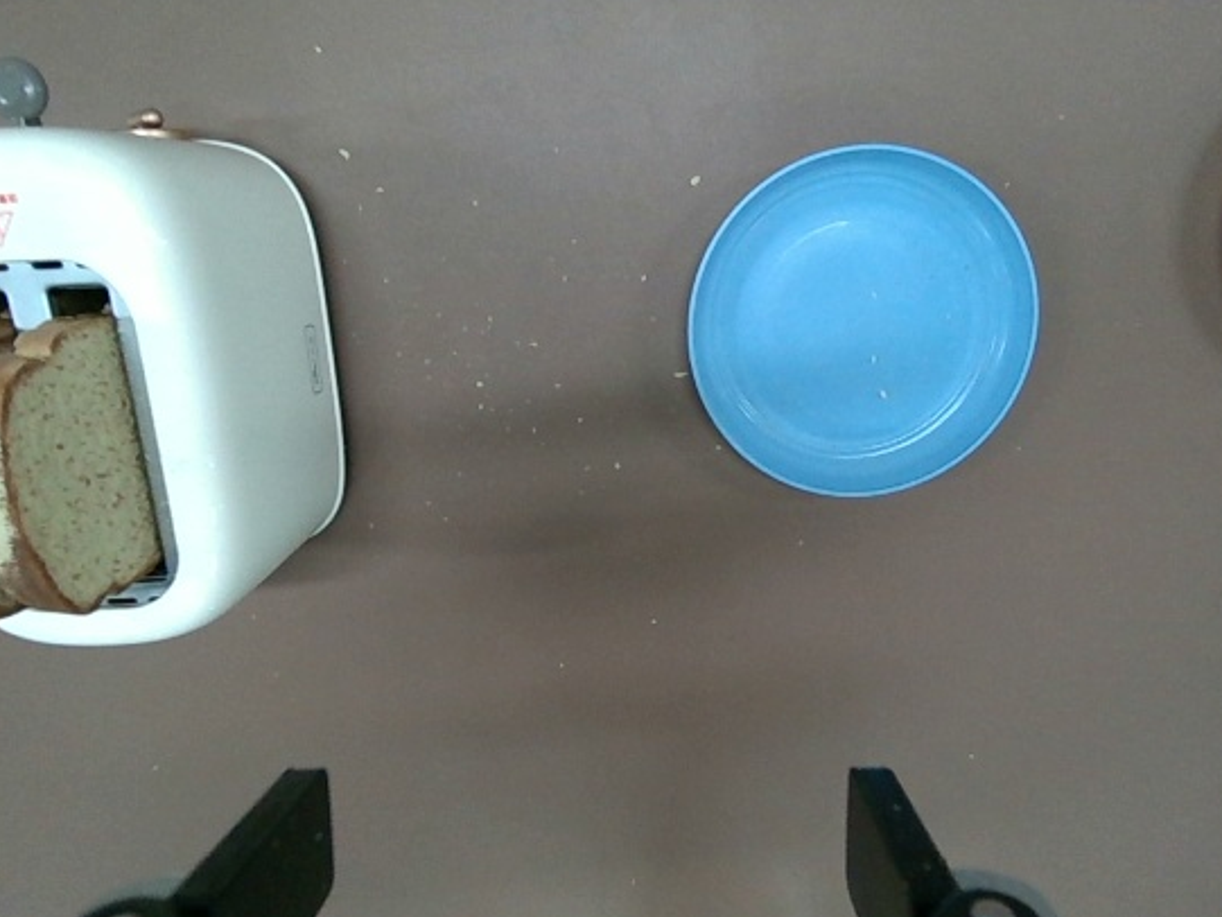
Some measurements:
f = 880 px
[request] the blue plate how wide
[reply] Roughly 0.199 m
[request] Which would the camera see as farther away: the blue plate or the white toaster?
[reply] The blue plate
